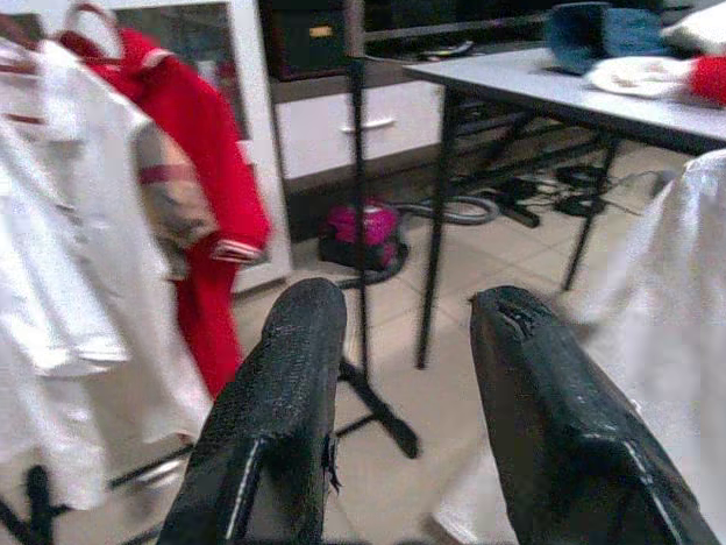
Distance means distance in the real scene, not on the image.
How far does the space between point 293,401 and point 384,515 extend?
891 mm

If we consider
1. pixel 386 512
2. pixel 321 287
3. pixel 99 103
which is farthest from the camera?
pixel 386 512

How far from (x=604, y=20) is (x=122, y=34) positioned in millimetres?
630

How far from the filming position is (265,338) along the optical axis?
74 millimetres

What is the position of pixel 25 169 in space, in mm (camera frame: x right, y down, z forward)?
(-347, -106, 487)

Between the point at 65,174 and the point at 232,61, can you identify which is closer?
the point at 65,174

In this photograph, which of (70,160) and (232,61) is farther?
(232,61)

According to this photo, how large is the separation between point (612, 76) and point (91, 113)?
0.61m

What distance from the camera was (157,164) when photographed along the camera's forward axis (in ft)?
1.64

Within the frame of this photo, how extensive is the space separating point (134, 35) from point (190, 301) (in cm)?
31.2

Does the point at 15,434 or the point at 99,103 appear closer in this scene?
the point at 99,103

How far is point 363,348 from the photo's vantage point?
3.195 feet

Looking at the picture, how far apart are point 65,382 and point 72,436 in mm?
83

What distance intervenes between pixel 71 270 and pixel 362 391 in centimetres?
65.9

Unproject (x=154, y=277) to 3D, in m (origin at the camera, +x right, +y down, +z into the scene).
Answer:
(-0.251, 0.007, 0.571)

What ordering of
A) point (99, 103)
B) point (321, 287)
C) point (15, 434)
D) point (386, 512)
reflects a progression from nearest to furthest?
point (321, 287) < point (99, 103) < point (15, 434) < point (386, 512)

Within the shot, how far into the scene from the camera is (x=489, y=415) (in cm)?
8.4

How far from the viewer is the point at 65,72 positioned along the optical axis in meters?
0.44

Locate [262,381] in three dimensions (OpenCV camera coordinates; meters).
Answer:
(-0.013, 0.015, 0.063)

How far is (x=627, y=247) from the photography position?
422mm

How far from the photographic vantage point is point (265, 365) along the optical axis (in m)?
0.07

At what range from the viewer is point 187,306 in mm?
624

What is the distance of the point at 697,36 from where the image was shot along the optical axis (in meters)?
0.61
